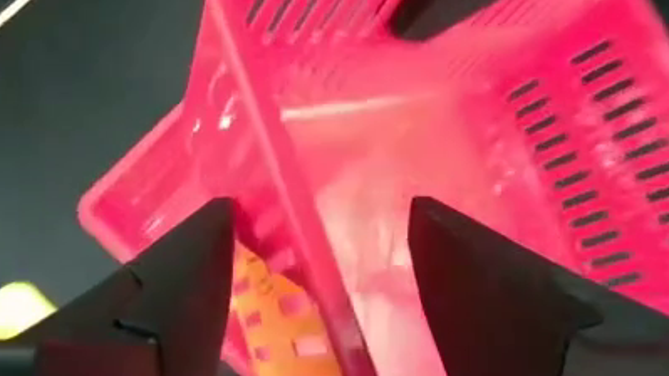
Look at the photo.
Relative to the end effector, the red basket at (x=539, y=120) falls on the right.
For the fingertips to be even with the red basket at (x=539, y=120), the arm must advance 118 millimetres.
